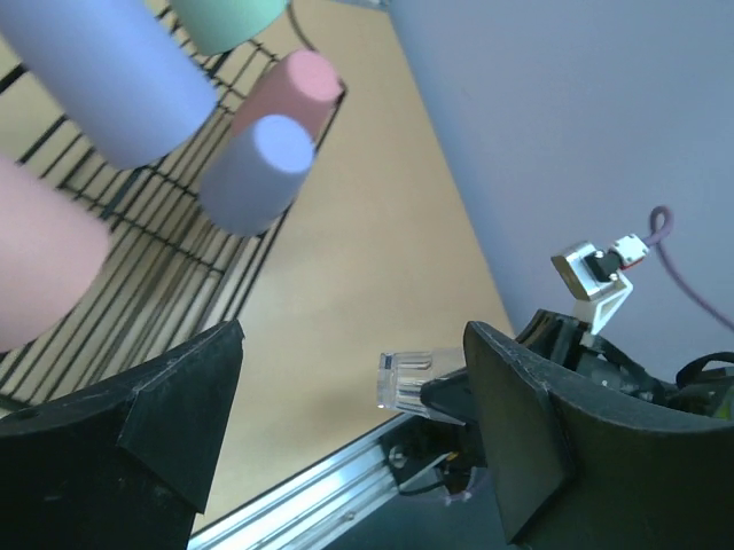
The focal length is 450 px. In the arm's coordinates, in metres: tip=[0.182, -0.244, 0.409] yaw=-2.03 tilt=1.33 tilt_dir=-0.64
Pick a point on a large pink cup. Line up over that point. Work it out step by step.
Large pink cup: at (40, 264)
Where the gripper would land: (138, 417)
Error right in the picture ~ -0.095 m
Error up in the picture ~ 0.042 m
Picture right, in the arm's axes = (cos(yaw), sin(yaw)) = (cos(-2.03), sin(-2.03)) = (-0.443, -0.896)
Picture up, in the arm's axes = (-sin(yaw), cos(yaw)) = (0.896, -0.443)
Move = error right * picture right + error up * picture up = -0.095 * (-0.443, -0.896) + 0.042 * (0.896, -0.443) = (0.080, 0.067) m
New position = tip + move = (0.182, -0.244) + (0.080, 0.067) = (0.262, -0.177) m
Distance to move = sqrt(0.080**2 + 0.067**2) = 0.104 m
Already lined up (within 0.02 m)? 0.104 >= 0.02, so no
